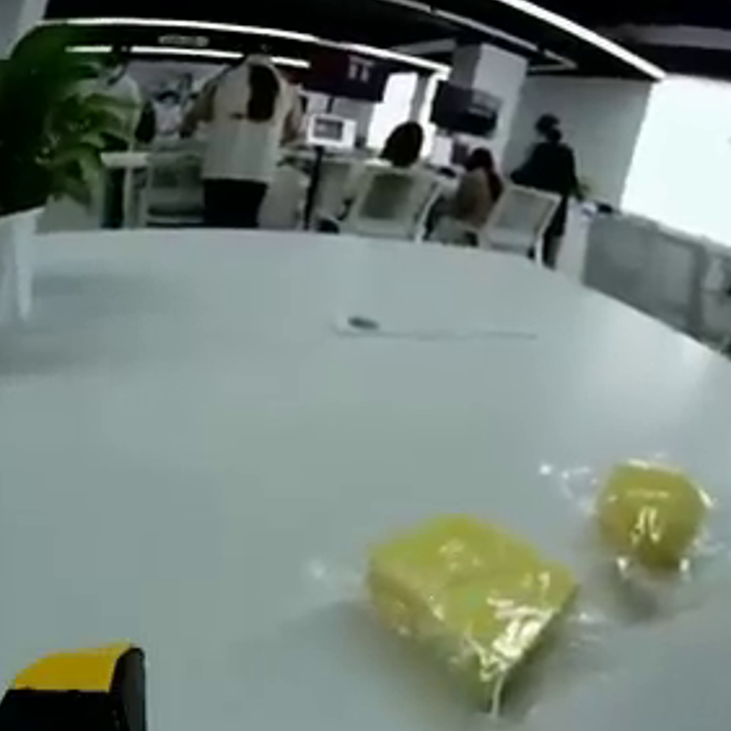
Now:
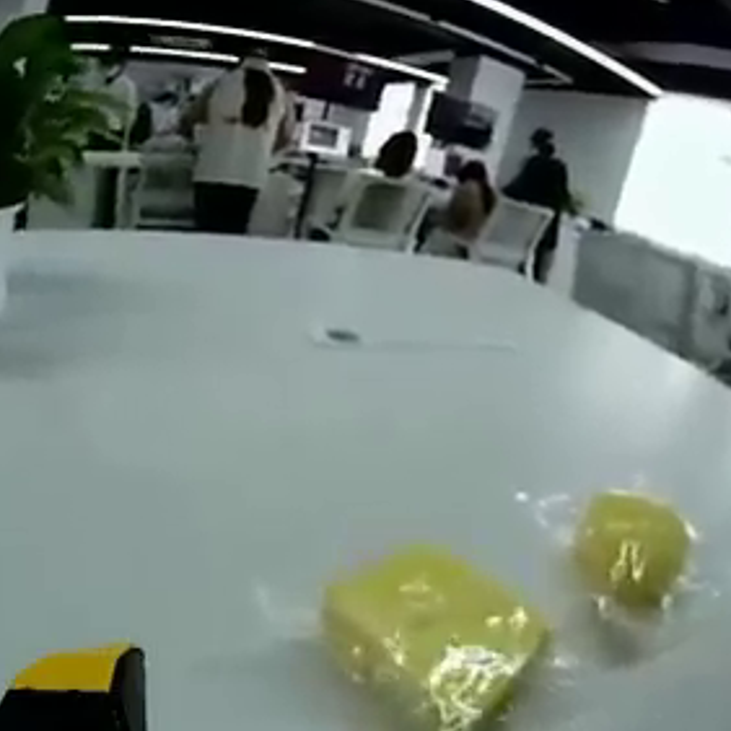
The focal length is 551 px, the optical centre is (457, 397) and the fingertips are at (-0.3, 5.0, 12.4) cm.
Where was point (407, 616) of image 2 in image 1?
[446, 574]
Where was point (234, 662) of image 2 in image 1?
[277, 629]
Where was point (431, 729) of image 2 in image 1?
[472, 676]
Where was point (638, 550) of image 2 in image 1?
[656, 516]
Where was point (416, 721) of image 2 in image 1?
[457, 670]
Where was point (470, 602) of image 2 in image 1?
[502, 562]
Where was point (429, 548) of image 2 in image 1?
[459, 516]
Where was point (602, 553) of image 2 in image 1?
[623, 519]
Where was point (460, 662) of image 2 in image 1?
[499, 612]
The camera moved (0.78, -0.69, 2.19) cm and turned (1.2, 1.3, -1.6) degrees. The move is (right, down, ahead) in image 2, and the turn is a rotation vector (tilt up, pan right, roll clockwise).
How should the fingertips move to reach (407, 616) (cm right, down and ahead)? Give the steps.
In image 1: (446, 574)
Lens distortion: too large to triangulate
Depth by eye ≈ 22.8 cm
Right of the camera ≈ -2.2 cm
Down from the camera ≈ 9.6 cm
Offset = (right, down, depth) − fingertips = (-2.2, 9.6, 22.8) − (-0.3, 5.0, 12.4) = (-1.9, 4.6, 10.4) cm
Between the fingers? no
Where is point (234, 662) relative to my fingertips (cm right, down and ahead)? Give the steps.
In image 1: (277, 629)
Lens distortion: too large to triangulate
Depth by eye ≈ 21.8 cm
Right of the camera ≈ -10.3 cm
Down from the camera ≈ 12.2 cm
Offset = (right, down, depth) − fingertips = (-10.3, 12.2, 21.8) − (-0.3, 5.0, 12.4) = (-10.0, 7.2, 9.4) cm
Between the fingers? no
